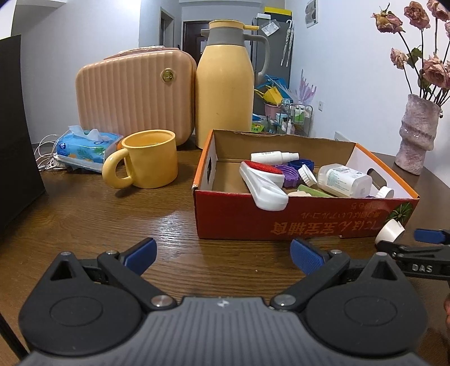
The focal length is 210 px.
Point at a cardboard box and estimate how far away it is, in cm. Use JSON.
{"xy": [227, 212], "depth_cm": 22.2}
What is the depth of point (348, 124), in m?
1.208
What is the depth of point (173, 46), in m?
3.333
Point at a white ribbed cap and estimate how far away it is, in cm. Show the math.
Pixel: (306, 176)
Edges: (301, 167), (313, 185)
Apparent size = √((313 - 301)² + (185 - 167)²) = 22 px
Physical size ≈ 3.8 cm
Distance = focal length · physical size / apparent size = 210 · 3.8 / 22 = 36.3 cm
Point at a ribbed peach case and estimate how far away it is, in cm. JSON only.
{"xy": [124, 95], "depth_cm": 40.5}
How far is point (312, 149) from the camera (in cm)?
41.2
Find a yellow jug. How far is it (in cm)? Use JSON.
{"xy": [225, 77], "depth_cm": 40.0}
